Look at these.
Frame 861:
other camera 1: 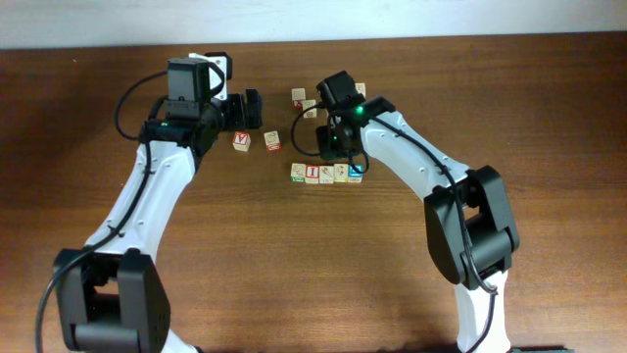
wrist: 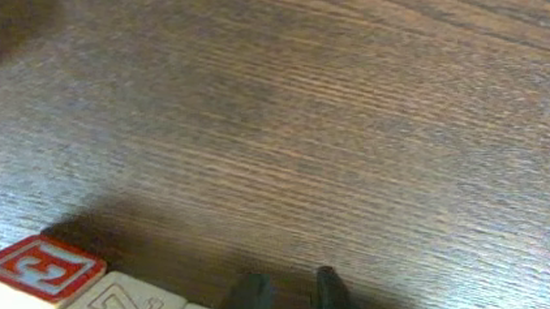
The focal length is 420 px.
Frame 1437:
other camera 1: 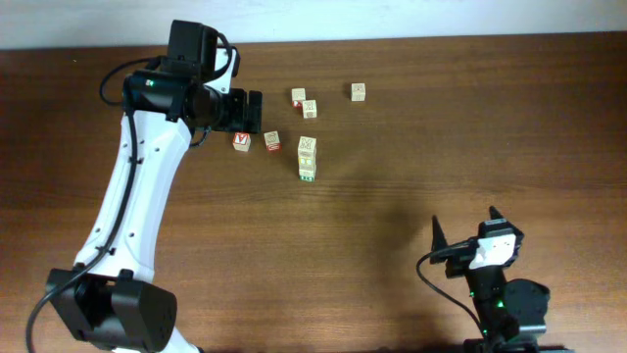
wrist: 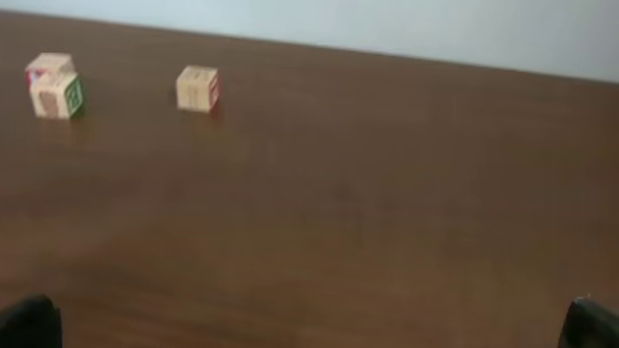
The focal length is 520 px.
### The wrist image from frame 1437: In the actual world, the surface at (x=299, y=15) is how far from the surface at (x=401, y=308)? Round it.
40 centimeters

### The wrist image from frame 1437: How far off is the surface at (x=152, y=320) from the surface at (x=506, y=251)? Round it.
24 centimeters

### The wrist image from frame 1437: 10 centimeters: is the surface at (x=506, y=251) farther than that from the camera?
yes

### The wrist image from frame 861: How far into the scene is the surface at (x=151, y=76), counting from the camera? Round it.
14 centimeters

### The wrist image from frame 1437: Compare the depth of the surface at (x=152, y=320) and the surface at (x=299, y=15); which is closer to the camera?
the surface at (x=152, y=320)

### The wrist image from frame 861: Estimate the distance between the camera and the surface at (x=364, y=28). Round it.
13 centimeters

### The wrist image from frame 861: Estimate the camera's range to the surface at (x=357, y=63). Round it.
13 centimeters

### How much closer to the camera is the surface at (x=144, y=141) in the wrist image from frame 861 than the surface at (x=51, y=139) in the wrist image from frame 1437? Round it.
29 centimeters

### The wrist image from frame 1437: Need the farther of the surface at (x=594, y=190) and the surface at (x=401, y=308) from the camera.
the surface at (x=594, y=190)

